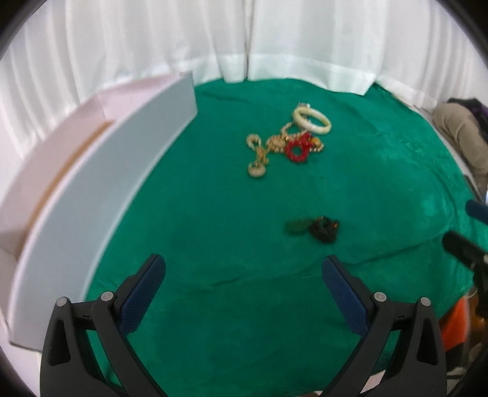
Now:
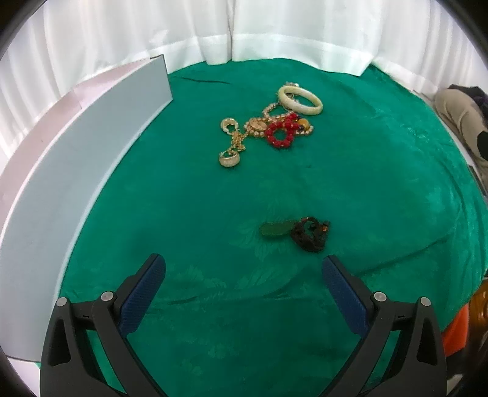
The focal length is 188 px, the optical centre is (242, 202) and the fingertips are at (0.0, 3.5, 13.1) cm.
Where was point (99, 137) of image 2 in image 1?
[137, 145]
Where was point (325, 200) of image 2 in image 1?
[335, 204]
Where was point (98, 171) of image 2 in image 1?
[133, 177]
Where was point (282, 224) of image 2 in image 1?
[302, 222]
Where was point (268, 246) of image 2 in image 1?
[292, 239]
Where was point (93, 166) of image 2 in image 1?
[130, 171]
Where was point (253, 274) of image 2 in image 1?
[282, 260]
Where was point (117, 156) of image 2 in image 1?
[150, 164]
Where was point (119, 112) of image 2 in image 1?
[154, 123]
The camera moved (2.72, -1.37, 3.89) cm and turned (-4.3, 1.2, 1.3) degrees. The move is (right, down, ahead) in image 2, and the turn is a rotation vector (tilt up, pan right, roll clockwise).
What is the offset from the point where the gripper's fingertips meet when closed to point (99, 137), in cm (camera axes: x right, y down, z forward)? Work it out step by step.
Match in image 1: (137, 145)
Lens distortion: too large to triangulate
Estimated depth: about 17.4 cm
Right of the camera: about -17.9 cm
Down from the camera: about -8.0 cm
Offset = (right, down, depth) - fingertips = (-17.9, -8.0, 17.4) - (0.0, 3.5, 13.1) = (-17.9, -11.5, 4.3) cm
Would closing now pinch that exact spot? no
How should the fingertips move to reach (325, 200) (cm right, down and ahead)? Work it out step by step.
Match in image 1: (335, 204)
Lens distortion: small
With the camera's turn undone = (335, 204) rotated by (4.3, -1.2, -1.3) degrees = (330, 188)
Disparity in y = 188 - 200 = -12 px
Pixels from centre = 188 - 202 = -14 px
Depth = (focal length * move down - pixels from centre * move ahead) / disparity = (188 * (-1.37) - (-14) * 3.89) / (-12) = (-257.56 - (-54.46)) / (-12) = -203.1 / (-12) = 16.9 cm
Right of the camera: about 8.1 cm
Down from the camera: about -0.2 cm
Offset = (right, down, depth) - fingertips = (8.1, -0.2, 16.9) - (0.0, 3.5, 13.1) = (8.1, -3.7, 3.8) cm
Would closing now pinch that exact spot? no
